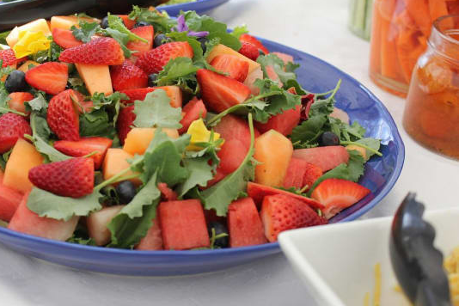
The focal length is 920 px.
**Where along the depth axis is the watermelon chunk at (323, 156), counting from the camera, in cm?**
66.7 cm or so.

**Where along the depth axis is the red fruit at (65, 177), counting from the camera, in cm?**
58.6 cm or so.

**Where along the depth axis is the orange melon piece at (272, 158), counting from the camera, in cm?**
63.2 cm or so.

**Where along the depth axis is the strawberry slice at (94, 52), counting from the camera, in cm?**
65.2 cm or so.

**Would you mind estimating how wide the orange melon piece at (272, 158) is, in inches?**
The orange melon piece at (272, 158): about 1.0 in.

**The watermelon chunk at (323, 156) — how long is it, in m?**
It's 0.040 m long.

